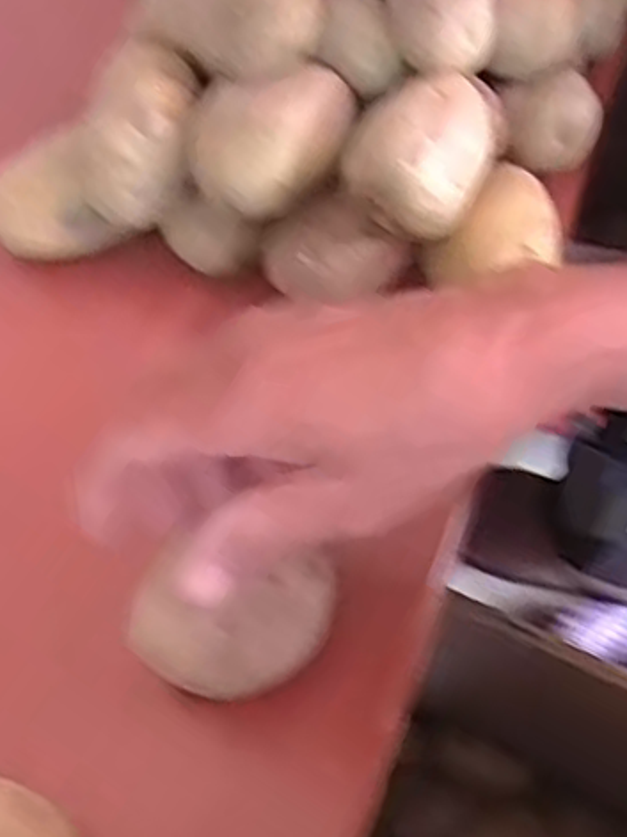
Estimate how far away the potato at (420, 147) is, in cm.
44.5
